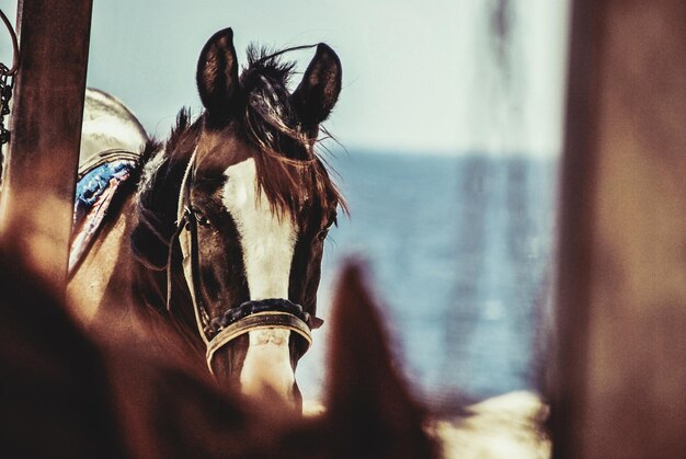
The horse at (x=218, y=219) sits 2.47 metres from the camera.
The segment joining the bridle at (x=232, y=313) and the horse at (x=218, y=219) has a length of 0.17 metres.
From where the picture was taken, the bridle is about 2.44 metres away.
